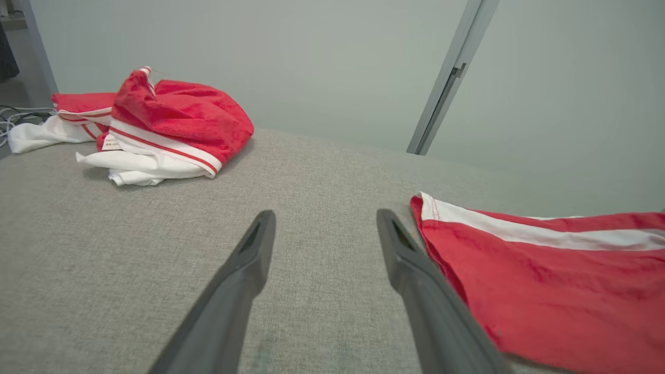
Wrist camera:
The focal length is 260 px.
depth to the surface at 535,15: 0.54 m
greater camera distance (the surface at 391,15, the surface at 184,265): The surface at 391,15
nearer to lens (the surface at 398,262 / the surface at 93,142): The surface at 398,262
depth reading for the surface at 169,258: 0.18 m
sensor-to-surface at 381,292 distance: 0.19 m
